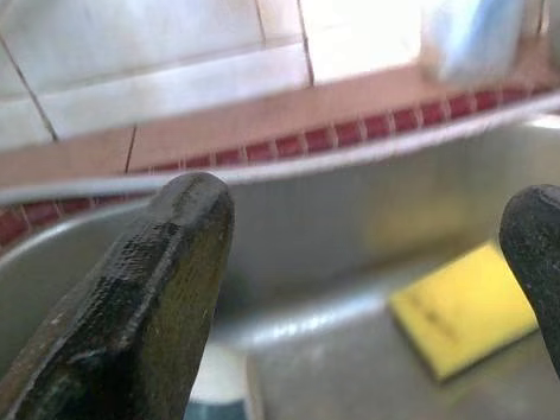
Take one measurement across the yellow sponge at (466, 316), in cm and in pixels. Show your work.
True size ≈ 6.6 cm
Opposite edges: (440, 269), (486, 353)
Apparent size = √((486 − 440)² + (353 − 269)²) = 96 px
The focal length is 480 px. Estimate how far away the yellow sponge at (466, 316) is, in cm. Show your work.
Distance = focal length × true size ÷ apparent size = 480 × 6.6 ÷ 96 = 33.0 cm
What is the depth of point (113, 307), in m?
0.060
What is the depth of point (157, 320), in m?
0.063
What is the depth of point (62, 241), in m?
0.275
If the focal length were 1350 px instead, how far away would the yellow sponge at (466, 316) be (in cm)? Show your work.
Distance = focal length × true size ÷ apparent size = 1350 × 6.6 ÷ 96 = 92.8 cm
